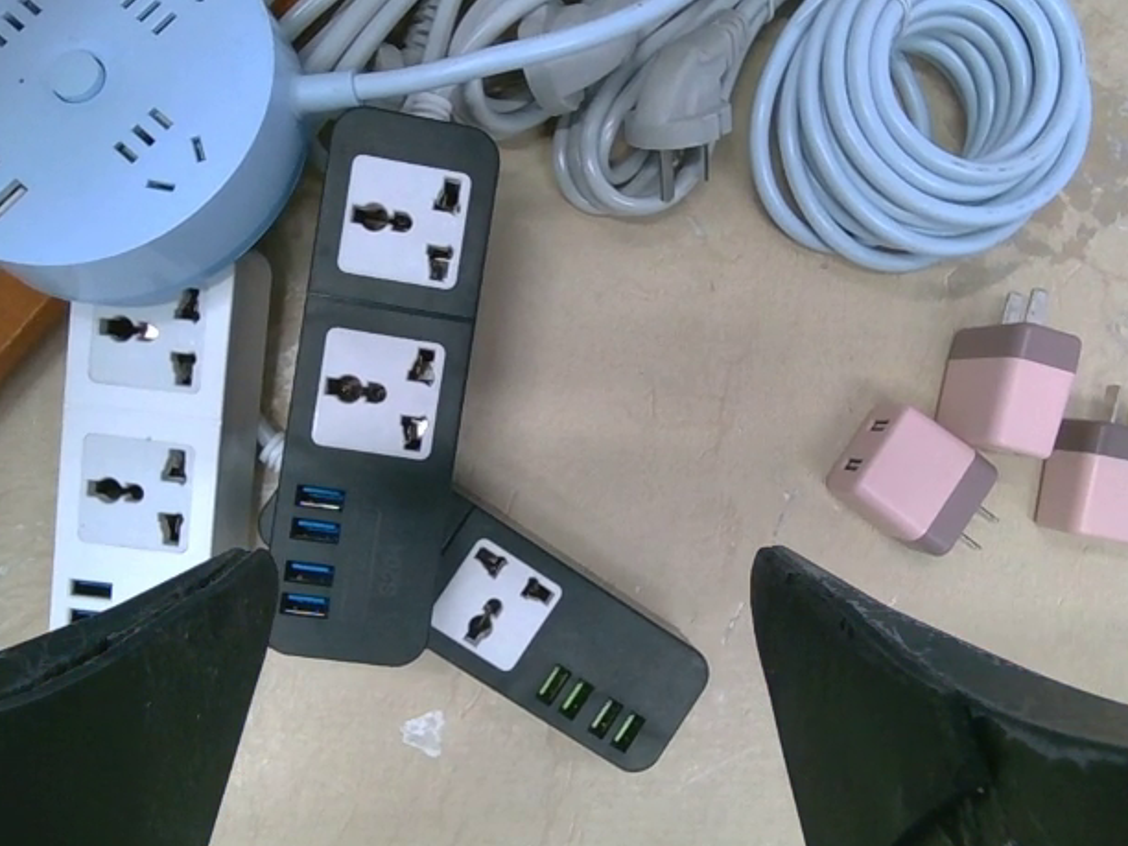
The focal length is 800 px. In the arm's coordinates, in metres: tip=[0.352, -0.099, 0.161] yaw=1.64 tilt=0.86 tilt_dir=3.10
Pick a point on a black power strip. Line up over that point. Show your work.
Black power strip: pixel (537, 631)
Spot straight below the gripper: (481, 514)
Offset right in the image ≈ 0.019 m
Offset up in the image ≈ -0.039 m
Image right, in the arm's axes = (cos(yaw), sin(yaw)) = (cos(1.64), sin(1.64)) = (-0.069, 0.998)
Image up, in the arm's axes = (-sin(yaw), cos(yaw)) = (-0.998, -0.069)
Move = offset right × image right + offset up × image up = 0.019 × (-0.069, 0.998) + (-0.039) × (-0.998, -0.069) = (0.038, 0.022) m
Target = tip + move = (0.352, -0.099) + (0.038, 0.022) = (0.390, -0.077) m
Length of the move = √(0.038² + 0.022²) = 0.044 m
Lined up to begin with (within 0.02 m)? 0.044 ≥ 0.02, so no
